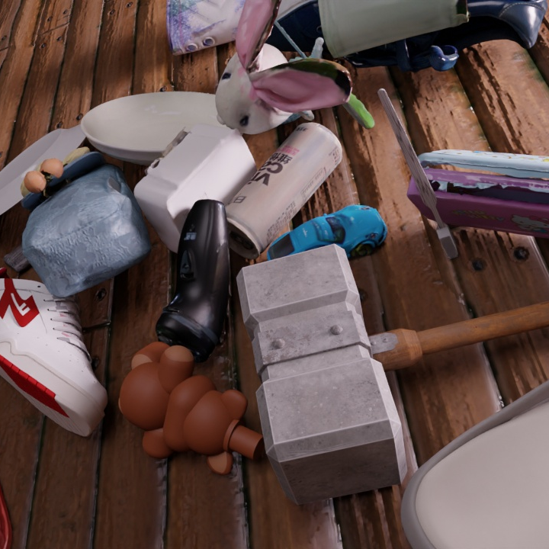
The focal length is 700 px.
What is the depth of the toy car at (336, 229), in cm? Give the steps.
Opposite edges: (267, 251), (386, 225)
True span ≈ 10.6 cm
Span in pixels = √((386 − 267)² + (251 − 225)²) = 122 px
Depth = focal length × true span / span in pixels = 700 × 10.6 / 122 = 60.8 cm
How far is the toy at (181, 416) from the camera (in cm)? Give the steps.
Opposite edges: (133, 356), (258, 458)
True span ≈ 12.5 cm
Span in pixels = √((258 − 133)² + (458 − 356)²) = 161 px
Depth = focal length × true span / span in pixels = 700 × 12.5 / 161 = 54.3 cm
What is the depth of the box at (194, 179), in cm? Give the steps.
Opposite edges: (148, 220), (240, 134)
True span ≈ 12.1 cm
Span in pixels = √((240 − 148)² + (220 − 134)²) = 126 px
Depth = focal length × true span / span in pixels = 700 × 12.1 / 126 = 67.2 cm
